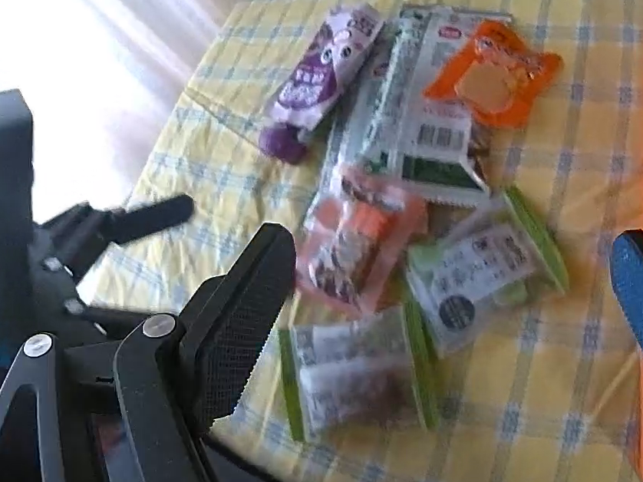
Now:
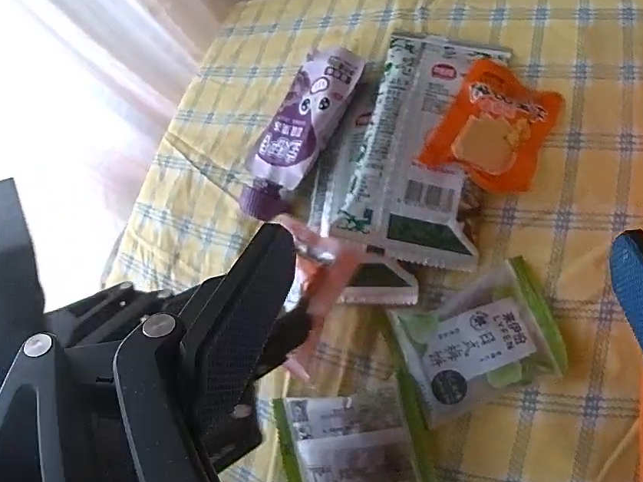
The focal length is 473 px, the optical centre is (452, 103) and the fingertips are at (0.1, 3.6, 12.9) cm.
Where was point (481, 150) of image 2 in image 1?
[482, 90]
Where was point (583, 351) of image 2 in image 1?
[583, 275]
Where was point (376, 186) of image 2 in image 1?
[390, 131]
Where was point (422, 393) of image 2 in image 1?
[428, 320]
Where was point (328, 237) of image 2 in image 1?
[344, 177]
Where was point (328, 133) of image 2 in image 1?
[348, 79]
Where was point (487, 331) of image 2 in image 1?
[489, 254]
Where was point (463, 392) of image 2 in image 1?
[471, 316]
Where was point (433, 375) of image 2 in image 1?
[441, 301]
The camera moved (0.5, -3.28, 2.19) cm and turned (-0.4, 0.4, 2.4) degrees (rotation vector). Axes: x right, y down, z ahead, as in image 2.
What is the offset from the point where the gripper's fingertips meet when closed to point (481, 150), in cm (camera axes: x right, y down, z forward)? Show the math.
In image 1: (482, 90)
Lens distortion: small
Without the rotation = (482, 90) rotated by (0.4, -0.4, -2.4) degrees = (478, 86)
Shift in y = 86 - 150 = -64 px
Pixels from centre = 86 - 103 = -17 px
Depth = (focal length * move down - pixels from centre * move ahead) / shift = (473 * (-3.28) - (-17) * 2.19) / (-64) = (-1551.44 - (-37.23)) / (-64) = -1514.21 / (-64) = 23.7 cm
Right of the camera = (x - centre x) * depth / focal length = (481 - 452) * 23.7 / 473 = 1.5 cm
Down from the camera = (y - centre y) * depth / focal length = (150 - 103) * 23.7 / 473 = 2.4 cm
Offset = (right, down, depth) - fingertips = (1.5, 2.4, 23.7) - (0.1, 3.6, 12.9) = (1.4, -1.2, 10.8) cm
Between the fingers? no
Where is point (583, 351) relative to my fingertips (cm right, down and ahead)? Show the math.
In image 1: (583, 275)
Lens distortion: too large to triangulate
Depth: about 19.4 cm
Right of the camera: about 6.1 cm
Down from the camera: about 11.7 cm
Offset = (right, down, depth) - fingertips = (6.1, 11.7, 19.4) - (0.1, 3.6, 12.9) = (6.0, 8.1, 6.5) cm
Between the fingers? no
